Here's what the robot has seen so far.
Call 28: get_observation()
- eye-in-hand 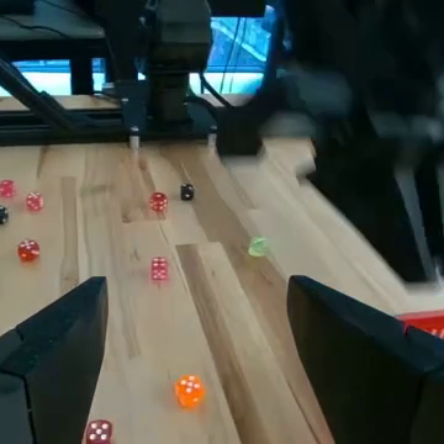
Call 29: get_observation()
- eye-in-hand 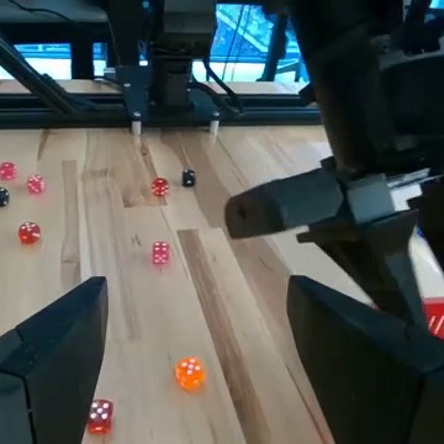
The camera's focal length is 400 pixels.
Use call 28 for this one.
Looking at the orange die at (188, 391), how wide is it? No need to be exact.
My estimate is 2cm.
